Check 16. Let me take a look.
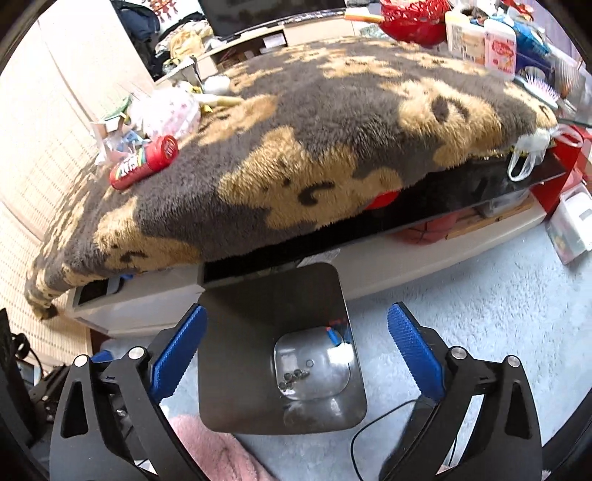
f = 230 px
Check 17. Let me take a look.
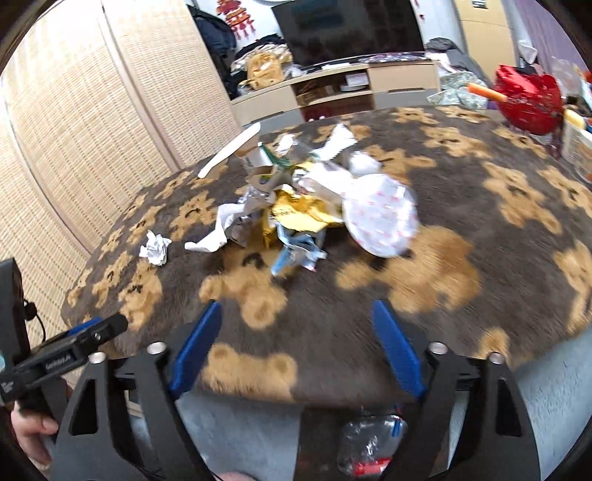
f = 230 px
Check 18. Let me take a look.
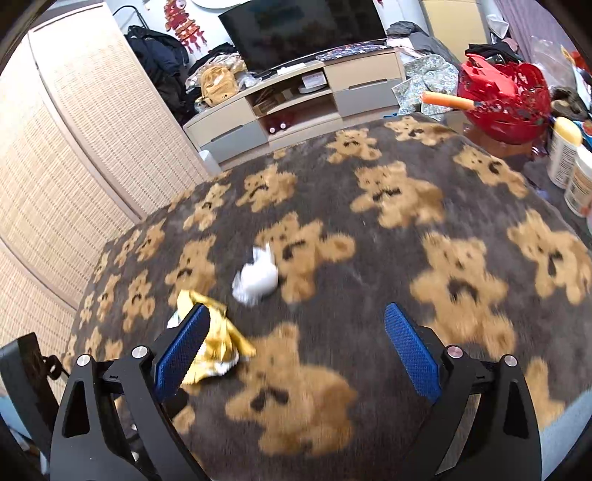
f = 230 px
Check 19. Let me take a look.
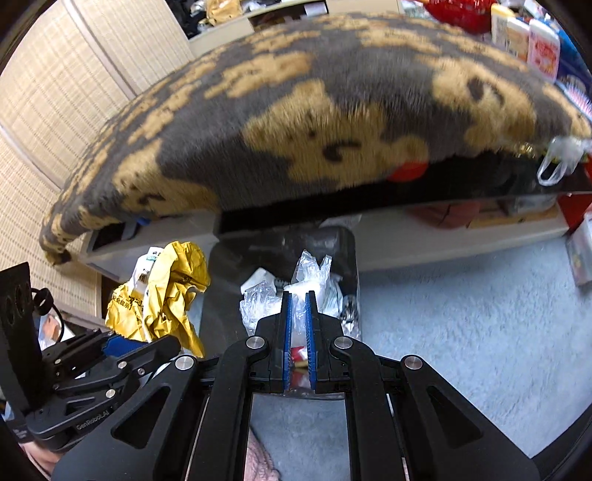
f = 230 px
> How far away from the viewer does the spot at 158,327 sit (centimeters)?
13.8
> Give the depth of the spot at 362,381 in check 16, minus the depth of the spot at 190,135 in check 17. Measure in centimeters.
-60.9
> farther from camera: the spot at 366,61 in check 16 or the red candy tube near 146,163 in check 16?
spot at 366,61 in check 16
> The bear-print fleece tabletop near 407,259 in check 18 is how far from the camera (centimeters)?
19.8
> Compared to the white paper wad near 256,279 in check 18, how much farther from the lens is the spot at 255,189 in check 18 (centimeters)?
16.6
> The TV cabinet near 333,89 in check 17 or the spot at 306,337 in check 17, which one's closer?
spot at 306,337 in check 17
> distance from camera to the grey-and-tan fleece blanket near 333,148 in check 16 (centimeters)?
14.7
